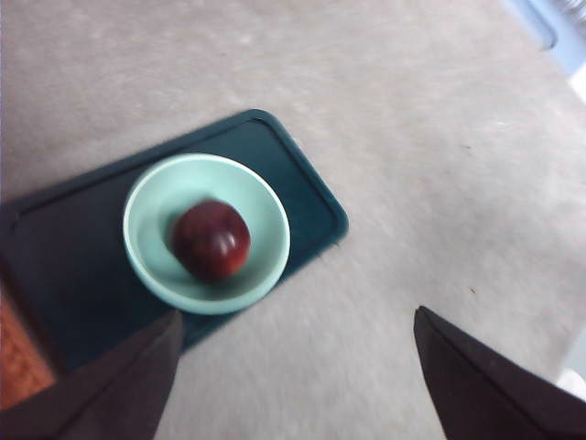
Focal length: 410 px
Someone facing the camera is told to glance toward the bowl at (179, 181). With 12 o'clock straight ahead, should they glance nearer 9 o'clock or 3 o'clock? 3 o'clock.
If this photo were rotated 180 degrees, which side would the bowl at (179, 181) be on, left or right? Right.
